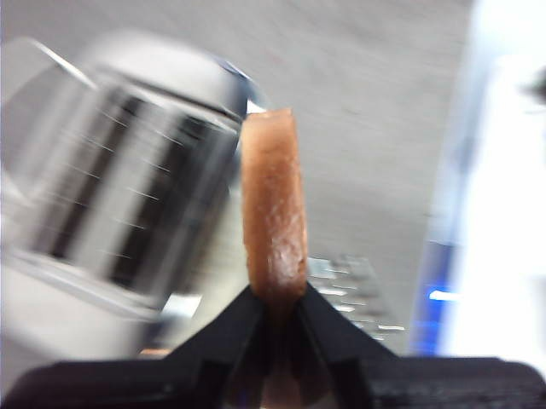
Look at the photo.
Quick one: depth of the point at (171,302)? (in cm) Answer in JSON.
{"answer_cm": 26.9}
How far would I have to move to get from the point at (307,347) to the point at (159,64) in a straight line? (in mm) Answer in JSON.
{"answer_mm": 304}
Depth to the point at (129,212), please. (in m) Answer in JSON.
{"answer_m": 0.293}
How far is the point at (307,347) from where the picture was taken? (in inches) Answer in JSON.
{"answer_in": 3.6}
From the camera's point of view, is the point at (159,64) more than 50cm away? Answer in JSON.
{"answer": false}
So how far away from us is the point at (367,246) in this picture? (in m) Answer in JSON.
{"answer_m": 0.450}
